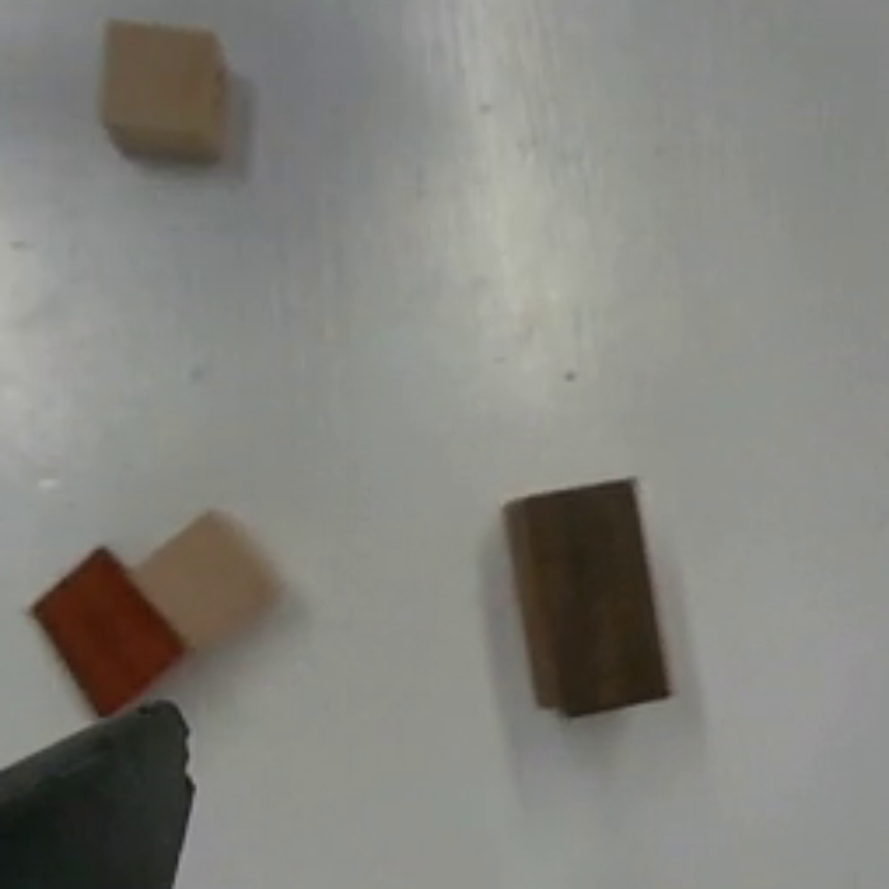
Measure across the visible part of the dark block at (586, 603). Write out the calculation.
Physical size: about 5.9 cm
Edge pixels: (567, 491), (605, 712)
Apparent size = sqrt((605 - 567)^2 + (712 - 491)^2) = 224 px
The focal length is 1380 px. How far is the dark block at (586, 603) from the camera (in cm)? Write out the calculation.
Distance from the camera = focal length * physical size / apparent size = 1380 * 5.9 / 224 = 36.3 cm
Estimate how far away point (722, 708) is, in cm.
44.2
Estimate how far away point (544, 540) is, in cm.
36.1
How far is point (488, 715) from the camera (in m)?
0.43
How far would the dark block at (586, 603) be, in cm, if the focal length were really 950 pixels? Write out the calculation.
Distance from the camera = focal length * physical size / apparent size = 950 * 5.9 / 224 = 25.0 cm
